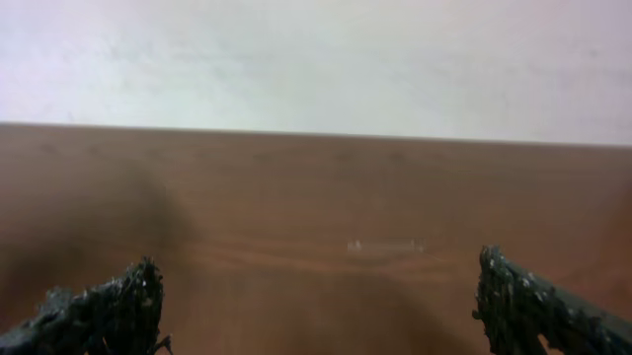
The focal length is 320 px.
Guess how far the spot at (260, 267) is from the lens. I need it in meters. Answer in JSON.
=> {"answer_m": 0.331}
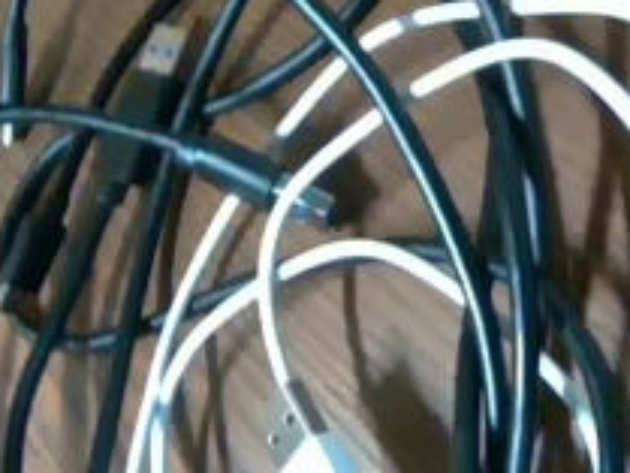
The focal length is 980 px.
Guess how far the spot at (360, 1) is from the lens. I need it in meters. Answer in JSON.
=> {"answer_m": 0.217}
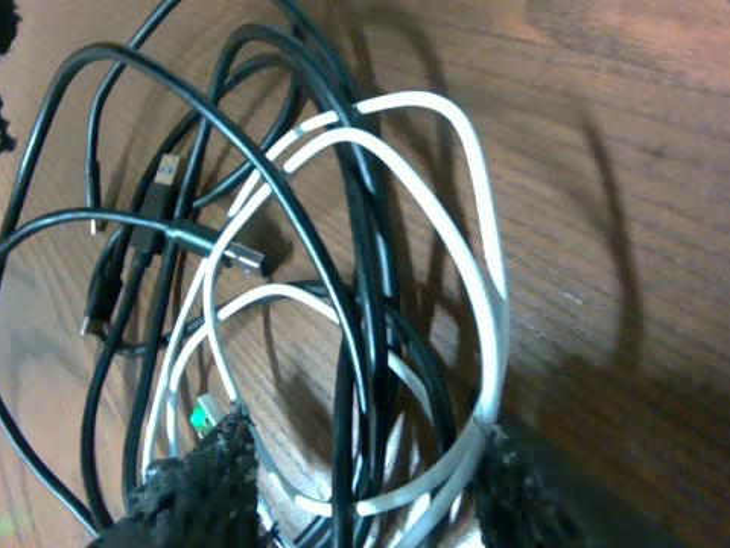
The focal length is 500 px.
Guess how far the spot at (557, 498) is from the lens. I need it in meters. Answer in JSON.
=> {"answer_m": 0.062}
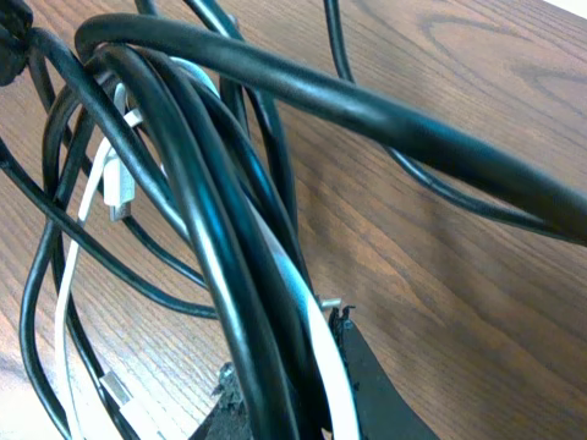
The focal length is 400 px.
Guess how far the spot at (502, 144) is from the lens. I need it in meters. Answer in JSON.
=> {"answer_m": 0.321}
